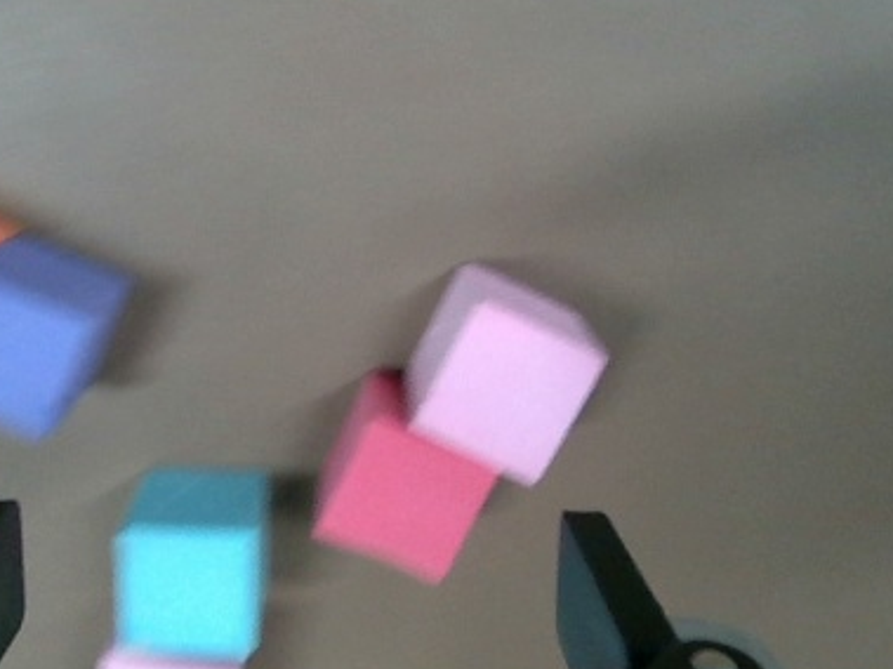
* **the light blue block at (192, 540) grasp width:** 7 centimetres.
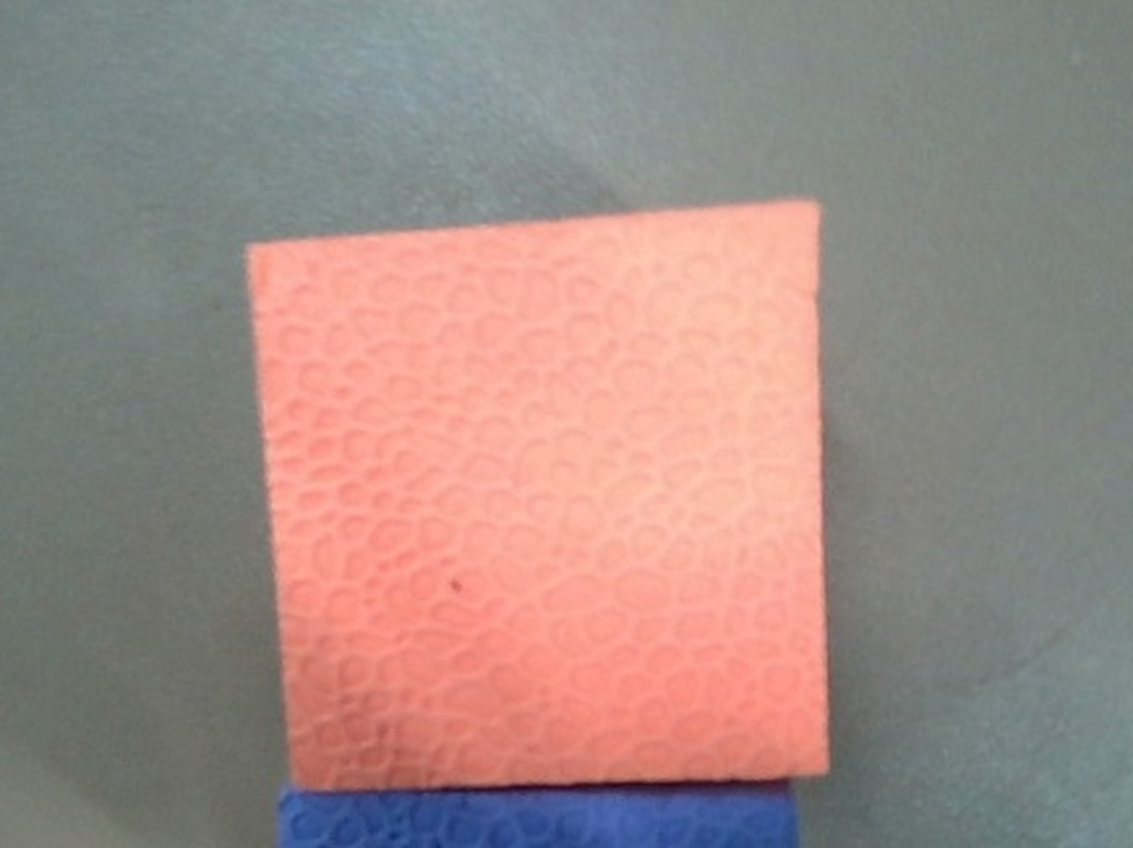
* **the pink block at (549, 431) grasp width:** 6 centimetres.
